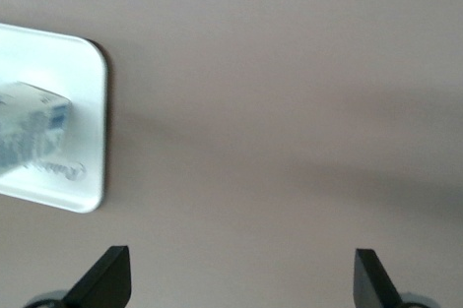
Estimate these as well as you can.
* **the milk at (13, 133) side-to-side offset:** Left: 9.9 inches.
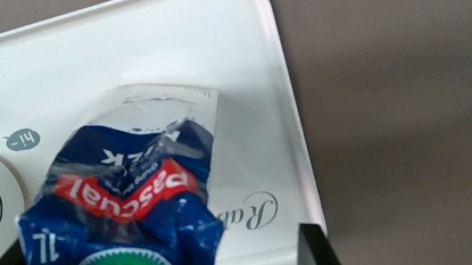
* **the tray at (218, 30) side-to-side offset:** Right: 0.7 inches.
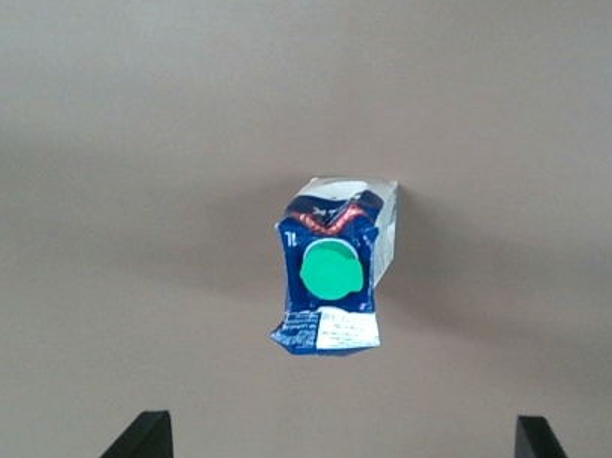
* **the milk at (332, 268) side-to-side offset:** Left: 0.7 inches.
